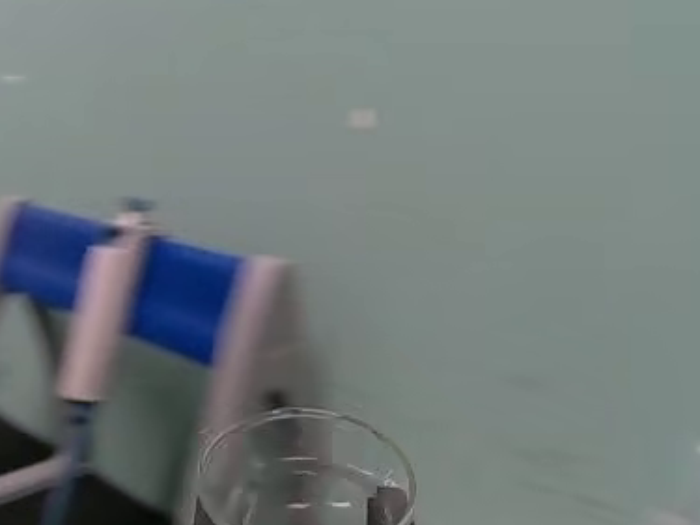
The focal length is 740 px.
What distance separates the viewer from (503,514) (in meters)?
0.457

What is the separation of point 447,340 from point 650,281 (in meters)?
0.124

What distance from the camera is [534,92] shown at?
423 millimetres

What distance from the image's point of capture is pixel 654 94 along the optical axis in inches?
15.33

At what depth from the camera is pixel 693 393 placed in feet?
1.280

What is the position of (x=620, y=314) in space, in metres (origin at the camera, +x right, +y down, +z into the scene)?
(0.143, 0.028, 0.408)

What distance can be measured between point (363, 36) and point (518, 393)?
9.61 inches

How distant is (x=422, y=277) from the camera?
47.3 cm

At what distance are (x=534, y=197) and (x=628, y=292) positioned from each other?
0.072m

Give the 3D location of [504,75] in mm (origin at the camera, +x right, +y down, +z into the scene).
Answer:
(87, -106, 432)

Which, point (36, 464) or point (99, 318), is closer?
point (99, 318)

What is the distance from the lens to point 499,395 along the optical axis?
452 millimetres

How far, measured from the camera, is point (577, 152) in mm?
413

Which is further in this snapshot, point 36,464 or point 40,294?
point 36,464

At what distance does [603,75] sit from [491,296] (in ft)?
0.443

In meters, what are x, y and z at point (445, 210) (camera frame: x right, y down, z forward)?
(0.057, -0.032, 0.461)

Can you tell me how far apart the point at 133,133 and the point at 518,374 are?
0.379 m

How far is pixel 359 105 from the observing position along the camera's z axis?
1.602ft

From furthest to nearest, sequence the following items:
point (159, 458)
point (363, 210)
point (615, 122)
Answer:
point (159, 458) → point (363, 210) → point (615, 122)

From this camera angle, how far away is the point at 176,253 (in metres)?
0.468

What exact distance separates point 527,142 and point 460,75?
5.9 cm

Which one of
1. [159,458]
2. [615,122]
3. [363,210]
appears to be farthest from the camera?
[159,458]
